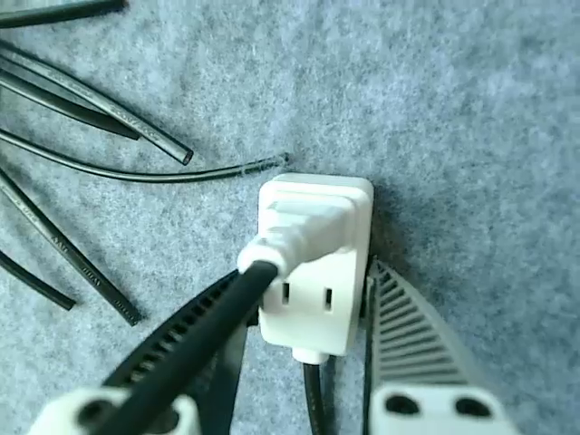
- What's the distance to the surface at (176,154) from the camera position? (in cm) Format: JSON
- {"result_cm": 12.6}
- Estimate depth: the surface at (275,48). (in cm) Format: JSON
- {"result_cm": 11.7}
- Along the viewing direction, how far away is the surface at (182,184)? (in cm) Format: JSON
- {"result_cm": 13.4}
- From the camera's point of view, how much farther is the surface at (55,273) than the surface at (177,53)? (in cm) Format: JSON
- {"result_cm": 3.0}
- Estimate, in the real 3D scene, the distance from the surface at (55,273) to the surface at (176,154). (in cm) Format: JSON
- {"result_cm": 7.3}
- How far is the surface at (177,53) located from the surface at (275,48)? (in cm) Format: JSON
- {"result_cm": 3.1}
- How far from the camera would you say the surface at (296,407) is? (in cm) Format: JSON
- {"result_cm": 14.2}
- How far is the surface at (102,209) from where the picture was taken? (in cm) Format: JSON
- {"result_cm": 14.3}
